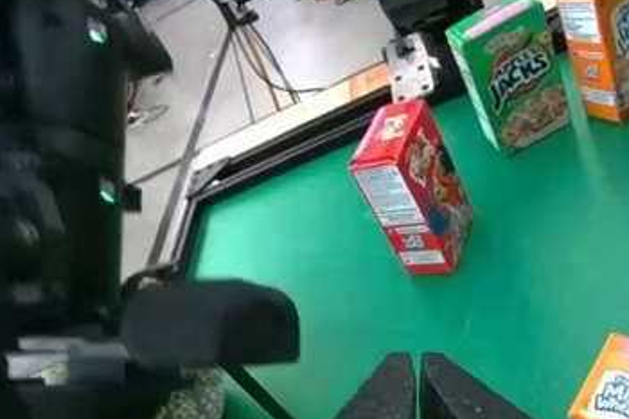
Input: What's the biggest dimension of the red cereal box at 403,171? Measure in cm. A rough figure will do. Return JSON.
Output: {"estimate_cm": 13}
